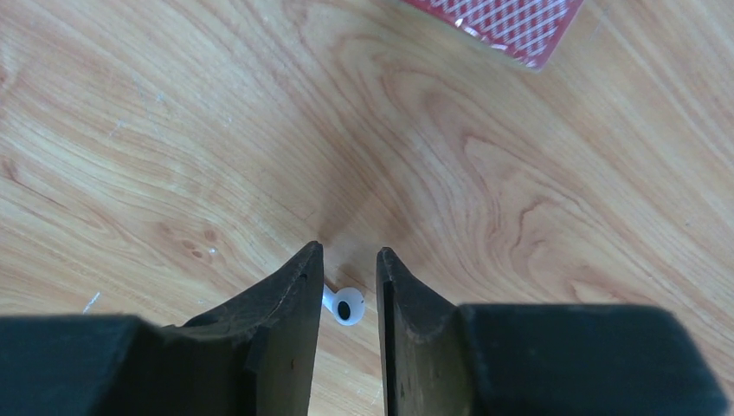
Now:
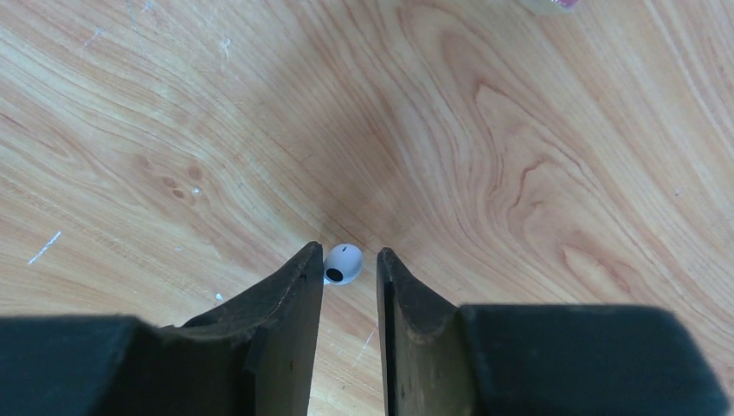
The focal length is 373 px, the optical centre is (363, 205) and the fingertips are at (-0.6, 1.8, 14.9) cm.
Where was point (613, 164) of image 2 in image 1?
[613, 199]
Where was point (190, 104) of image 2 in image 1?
[201, 176]
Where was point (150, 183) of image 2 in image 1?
[171, 246]
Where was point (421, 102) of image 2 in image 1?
[412, 157]
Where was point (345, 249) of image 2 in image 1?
[350, 292]
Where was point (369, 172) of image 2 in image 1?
[368, 224]
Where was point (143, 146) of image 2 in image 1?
[163, 215]
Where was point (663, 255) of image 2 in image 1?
[682, 284]
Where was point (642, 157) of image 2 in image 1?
[644, 190]
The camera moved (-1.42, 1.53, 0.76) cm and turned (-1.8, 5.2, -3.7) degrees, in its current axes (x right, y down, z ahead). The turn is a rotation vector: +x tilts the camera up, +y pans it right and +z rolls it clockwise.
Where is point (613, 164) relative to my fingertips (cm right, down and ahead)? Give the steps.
Same point in image 1: (613, 199)
Lens distortion: small
Corrected for the turn = (613, 199) rotated by (1.8, -5.2, 3.7) degrees = (567, 202)
Parallax in x = 567 - 613 = -46 px
Pixels from centre = 567 - 363 = 204 px
Depth = (focal length · move right - pixels from centre · move ahead) / parallax = (373 · (-1.42) - 204 · 0.76) / (-46) = (-529.66 - 155.04) / (-46) = -684.7 / (-46) = 14.9 cm
Right of the camera = (x - centre x) · depth / focal length = (613 - 363) · 14.9 / 373 = 10.0 cm
Down from the camera = (y - centre y) · depth / focal length = (164 - 205) · 14.9 / 373 = -1.6 cm
Offset = (right, down, depth) - fingertips = (10.0, -1.6, 14.9) - (-0.6, 1.8, 14.9) = (10.6, -3.4, 0.0) cm
Between the fingers? no
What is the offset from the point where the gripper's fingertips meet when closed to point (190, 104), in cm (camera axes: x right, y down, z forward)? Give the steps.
Same point in image 1: (201, 176)
Lens distortion: small
Corrected for the turn = (201, 176) rotated by (1.8, -5.2, 3.7) degrees = (161, 151)
Parallax in y = 151 - 104 = 47 px
Pixels from centre = 151 - 205 = -54 px
Depth = (focal length · move down - pixels from centre · move ahead) / parallax = (373 · 1.53 - (-54) · 0.76) / 47 = (570.69 - (-41.04)) / 47 = 611.73 / 47 = 13.0 cm
Right of the camera = (x - centre x) · depth / focal length = (190 - 363) · 13.0 / 373 = -6.0 cm
Down from the camera = (y - centre y) · depth / focal length = (104 - 205) · 13.0 / 373 = -3.5 cm
Offset = (right, down, depth) - fingertips = (-6.0, -3.5, 13.0) - (-0.6, 1.8, 14.9) = (-5.4, -5.3, -1.9) cm
Between the fingers? no
